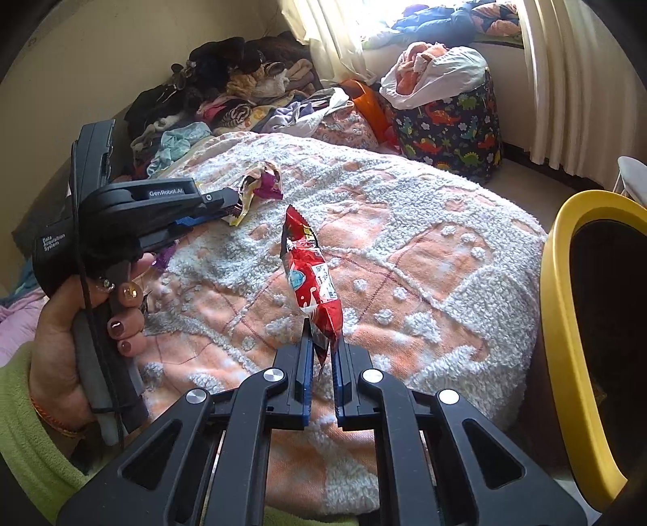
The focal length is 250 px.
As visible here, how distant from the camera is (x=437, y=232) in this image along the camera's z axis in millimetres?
172

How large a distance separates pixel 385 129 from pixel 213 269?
149.9 cm

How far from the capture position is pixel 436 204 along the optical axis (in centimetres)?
18.9

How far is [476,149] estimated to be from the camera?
2.588ft

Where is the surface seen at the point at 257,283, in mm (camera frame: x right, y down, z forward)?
(-50, 14, 189)

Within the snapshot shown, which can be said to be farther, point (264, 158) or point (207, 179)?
point (207, 179)

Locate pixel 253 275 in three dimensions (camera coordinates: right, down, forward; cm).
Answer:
(-5.5, 0.8, 19.5)

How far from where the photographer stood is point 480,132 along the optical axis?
0.734m

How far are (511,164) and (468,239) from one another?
4.061ft

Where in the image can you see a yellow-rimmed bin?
[566, 323]

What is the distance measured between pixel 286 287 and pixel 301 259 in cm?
4.8

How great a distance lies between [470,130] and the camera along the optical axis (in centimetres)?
73.5

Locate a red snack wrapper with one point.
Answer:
(309, 266)

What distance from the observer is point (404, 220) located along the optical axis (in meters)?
0.190

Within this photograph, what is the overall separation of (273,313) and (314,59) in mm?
1822

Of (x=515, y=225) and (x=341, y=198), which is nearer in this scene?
(x=515, y=225)

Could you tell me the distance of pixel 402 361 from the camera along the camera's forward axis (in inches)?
4.86

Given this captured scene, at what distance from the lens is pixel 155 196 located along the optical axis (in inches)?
4.79

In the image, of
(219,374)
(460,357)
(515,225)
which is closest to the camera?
(460,357)
